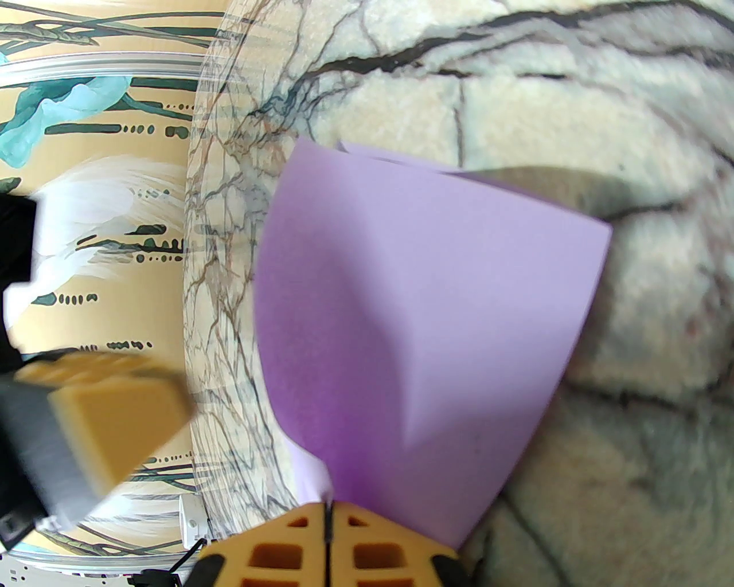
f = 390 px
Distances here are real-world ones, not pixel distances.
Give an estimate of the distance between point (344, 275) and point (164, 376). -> Around 64 millimetres.
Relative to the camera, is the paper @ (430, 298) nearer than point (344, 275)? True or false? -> True.
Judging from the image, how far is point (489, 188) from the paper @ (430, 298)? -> Around 25 millimetres.
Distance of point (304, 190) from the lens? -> Around 115 millimetres.
